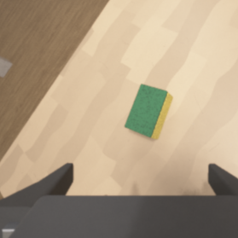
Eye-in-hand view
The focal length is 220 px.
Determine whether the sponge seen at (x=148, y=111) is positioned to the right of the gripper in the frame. yes
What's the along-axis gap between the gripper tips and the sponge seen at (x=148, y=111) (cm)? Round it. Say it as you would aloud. twenty-two centimetres
